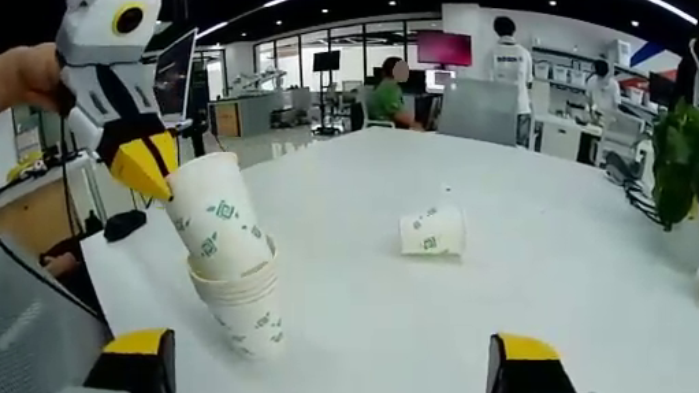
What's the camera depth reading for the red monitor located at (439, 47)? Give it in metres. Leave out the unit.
2.59
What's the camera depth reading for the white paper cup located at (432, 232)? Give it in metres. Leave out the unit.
0.34
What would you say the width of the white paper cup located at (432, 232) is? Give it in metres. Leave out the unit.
0.06
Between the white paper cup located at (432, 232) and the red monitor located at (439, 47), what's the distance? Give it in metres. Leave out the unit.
2.96
